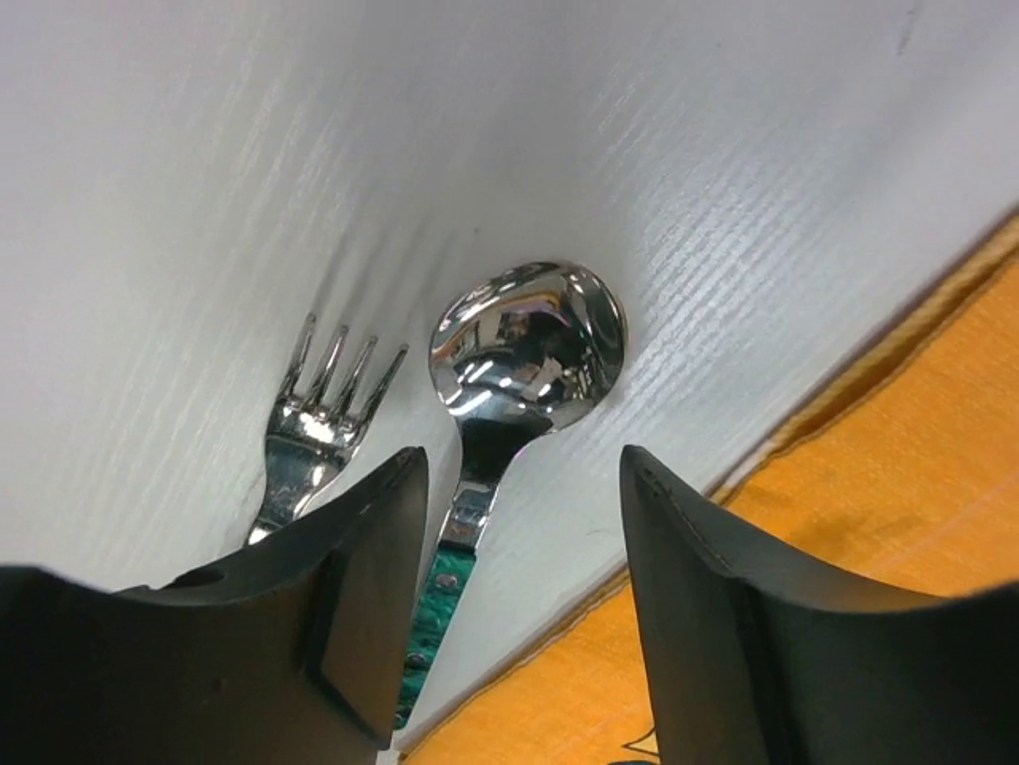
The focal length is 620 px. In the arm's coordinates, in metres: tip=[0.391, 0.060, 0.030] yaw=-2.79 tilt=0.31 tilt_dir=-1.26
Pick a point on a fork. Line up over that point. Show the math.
Fork: at (312, 434)
Going straight down, the gripper lands at: (521, 446)
Gap right in the picture ≈ -0.055 m
Gap up in the picture ≈ -0.002 m
Picture right, in the arm's axes = (cos(yaw), sin(yaw)) = (cos(-2.79), sin(-2.79)) = (-0.939, -0.344)
Picture up, in the arm's axes = (-sin(yaw), cos(yaw)) = (0.344, -0.939)
Move = gap right × picture right + gap up × picture up = -0.055 × (-0.939, -0.344) + (-0.002) × (0.344, -0.939) = (0.051, 0.021) m
Target = tip + move = (0.391, 0.060) + (0.051, 0.021) = (0.442, 0.081) m
Length of the move = √(0.051² + 0.021²) = 0.055 m
Already lined up (within 0.02 m)? 0.055 ≥ 0.02, so no
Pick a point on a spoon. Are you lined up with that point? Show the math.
Spoon: at (526, 354)
Going straight down, the gripper lands at: (521, 446)
Gap right in the picture ≈ 0.001 m
Gap up in the picture ≈ 0.026 m
Picture right, in the arm's axes = (cos(yaw), sin(yaw)) = (cos(-2.79), sin(-2.79)) = (-0.939, -0.344)
Picture up, in the arm's axes = (-sin(yaw), cos(yaw)) = (0.344, -0.939)
Move = gap right × picture right + gap up × picture up = 0.001 × (-0.939, -0.344) + 0.026 × (0.344, -0.939) = (0.008, -0.025) m
Target = tip + move = (0.391, 0.060) + (0.008, -0.025) = (0.399, 0.035) m
Length of the move = √(0.008² + (-0.025)²) = 0.026 m
Lined up (within 0.02 m)? 0.026 ≥ 0.02, so no
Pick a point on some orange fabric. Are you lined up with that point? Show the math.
Orange fabric: at (889, 477)
Going straight down, the gripper lands at: (521, 446)
Gap right in the picture ≈ 0.097 m
Gap up in the picture ≈ -0.014 m
Picture right, in the arm's axes = (cos(yaw), sin(yaw)) = (cos(-2.79), sin(-2.79)) = (-0.939, -0.344)
Picture up, in the arm's axes = (-sin(yaw), cos(yaw)) = (0.344, -0.939)
Move = gap right × picture right + gap up × picture up = 0.097 × (-0.939, -0.344) + (-0.014) × (0.344, -0.939) = (-0.096, -0.020) m
Target = tip + move = (0.391, 0.060) + (-0.096, -0.020) = (0.295, 0.040) m
Length of the move = √((-0.096)² + (-0.020)²) = 0.098 m
Lined up (within 0.02 m)? 0.098 ≥ 0.02, so no
